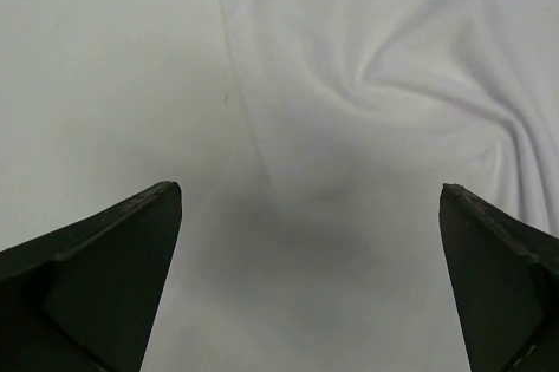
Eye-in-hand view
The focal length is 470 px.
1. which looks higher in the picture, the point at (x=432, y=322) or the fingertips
the fingertips
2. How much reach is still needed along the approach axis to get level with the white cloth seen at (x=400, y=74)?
0.111 m
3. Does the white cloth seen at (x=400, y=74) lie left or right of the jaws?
right
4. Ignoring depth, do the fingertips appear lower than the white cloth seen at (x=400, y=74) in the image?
yes
